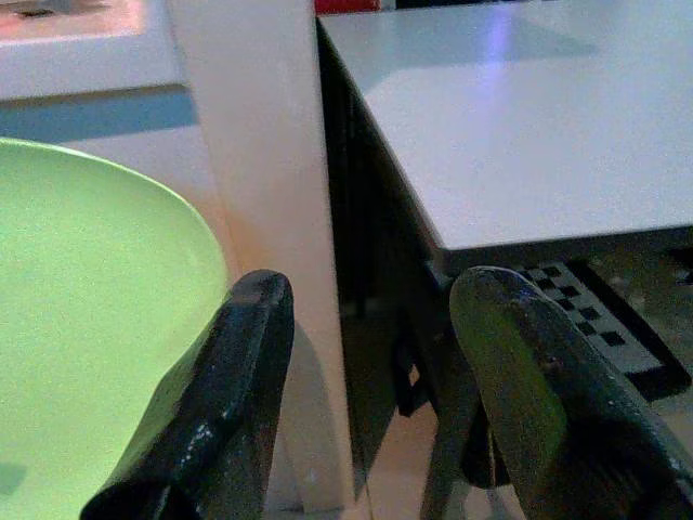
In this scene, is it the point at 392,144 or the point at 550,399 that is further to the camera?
the point at 392,144

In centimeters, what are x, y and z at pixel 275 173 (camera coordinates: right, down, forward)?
(-5.9, -6.8, 36.7)

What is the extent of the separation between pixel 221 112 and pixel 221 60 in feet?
0.12

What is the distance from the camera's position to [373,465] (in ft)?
2.76

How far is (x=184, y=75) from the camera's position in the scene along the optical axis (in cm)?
31.4

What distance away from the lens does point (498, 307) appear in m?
0.08

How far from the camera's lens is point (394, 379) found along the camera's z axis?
3.066 ft

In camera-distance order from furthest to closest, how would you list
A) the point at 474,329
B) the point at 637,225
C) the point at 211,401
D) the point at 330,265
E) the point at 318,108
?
the point at 330,265 > the point at 318,108 > the point at 637,225 > the point at 474,329 > the point at 211,401

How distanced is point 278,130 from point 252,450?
308mm

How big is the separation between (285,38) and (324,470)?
2.142ft

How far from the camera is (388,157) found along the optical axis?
0.37m

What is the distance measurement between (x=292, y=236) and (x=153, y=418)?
35.1 cm

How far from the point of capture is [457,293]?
0.10 metres

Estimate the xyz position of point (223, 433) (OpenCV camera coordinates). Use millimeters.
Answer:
(-16, 24, 57)

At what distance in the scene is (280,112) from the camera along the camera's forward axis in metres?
0.34

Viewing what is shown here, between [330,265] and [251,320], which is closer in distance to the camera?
[251,320]

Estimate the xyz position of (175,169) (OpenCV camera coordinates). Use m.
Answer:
(-0.142, -0.071, 0.363)

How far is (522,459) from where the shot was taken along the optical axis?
0.07 meters

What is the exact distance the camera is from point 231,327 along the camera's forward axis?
72 millimetres

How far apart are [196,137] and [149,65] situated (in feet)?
0.20

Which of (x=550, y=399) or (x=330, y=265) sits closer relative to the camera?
(x=550, y=399)

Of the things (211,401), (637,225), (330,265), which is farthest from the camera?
(330,265)

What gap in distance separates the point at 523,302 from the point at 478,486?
86.1cm
